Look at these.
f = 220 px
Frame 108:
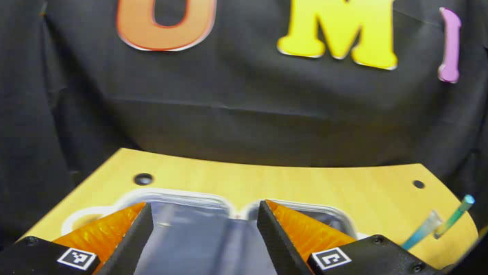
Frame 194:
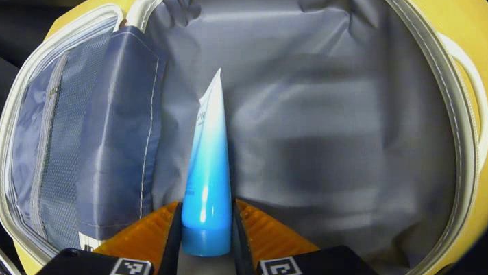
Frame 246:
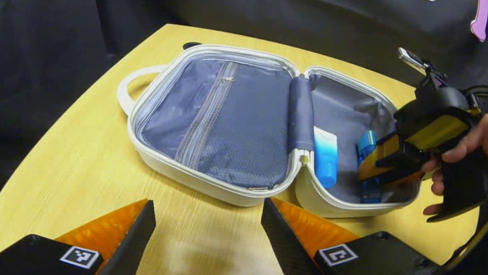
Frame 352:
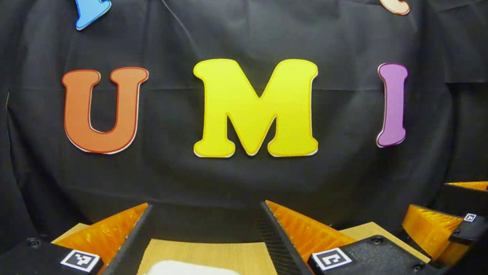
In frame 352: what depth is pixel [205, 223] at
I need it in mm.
Around 587 mm
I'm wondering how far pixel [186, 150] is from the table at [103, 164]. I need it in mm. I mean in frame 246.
Around 123 mm
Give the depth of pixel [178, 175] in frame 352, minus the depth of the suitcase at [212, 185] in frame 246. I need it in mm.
356 mm
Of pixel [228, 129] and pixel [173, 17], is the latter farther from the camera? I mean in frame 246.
Yes
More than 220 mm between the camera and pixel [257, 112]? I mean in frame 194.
No
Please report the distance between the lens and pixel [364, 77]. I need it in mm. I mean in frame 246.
Around 560 mm
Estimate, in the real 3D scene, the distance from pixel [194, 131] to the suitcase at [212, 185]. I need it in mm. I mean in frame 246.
Around 82 mm
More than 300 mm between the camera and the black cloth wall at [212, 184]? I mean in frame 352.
Yes
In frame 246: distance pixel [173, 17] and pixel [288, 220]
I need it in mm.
Around 648 mm
